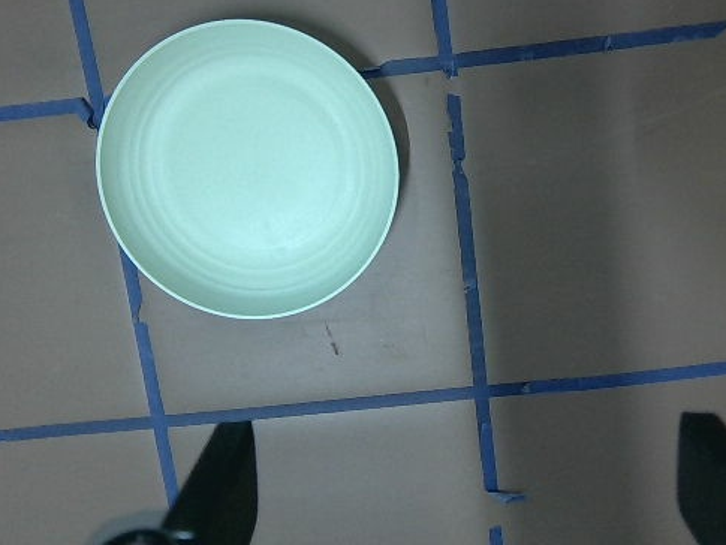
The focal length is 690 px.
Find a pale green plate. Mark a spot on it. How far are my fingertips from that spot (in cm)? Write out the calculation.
Where the fingertips would meet: at (462, 437), depth ≈ 16.0 cm
Pale green plate: at (246, 162), depth ≈ 47.6 cm
Forward = object depth - fingertip depth = 47.6 - 16.0 = 31.6 cm
Right of the fingertips ≈ -12.3 cm
Down from the fingertips ≈ -7.5 cm
Straight-line distance = √(forward² + right² + down²) = √(31.6² + (-12.3)² + (-7.5)²) = 34.7 cm
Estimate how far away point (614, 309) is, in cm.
49.3
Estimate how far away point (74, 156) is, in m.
0.48
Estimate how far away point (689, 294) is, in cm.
48.9
